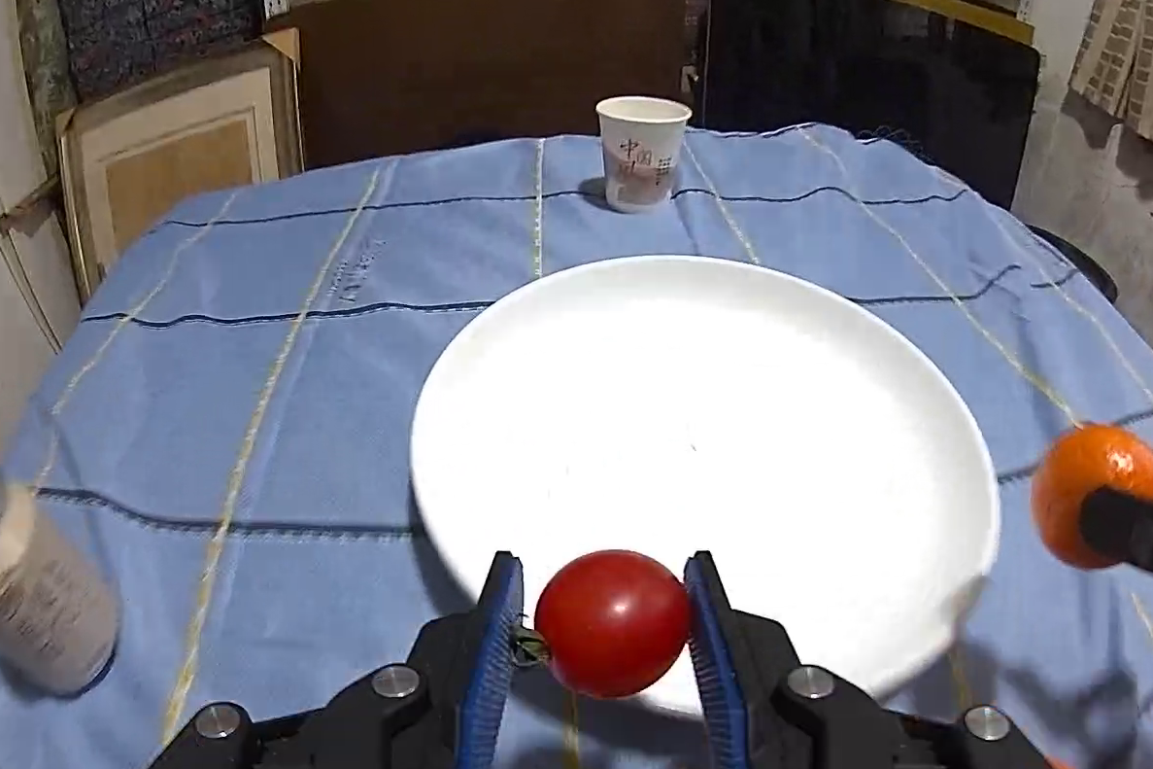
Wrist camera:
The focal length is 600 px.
The small red tomato near (x=611, y=617) is approximately twenty-seven millimetres in width.
Between the white plate near (x=665, y=407) and the small red tomato near (x=611, y=617), the one that comes first in depth is the small red tomato.
From the lens, the paper cup near (x=644, y=130) is about three hundred ninety-nine millimetres away.
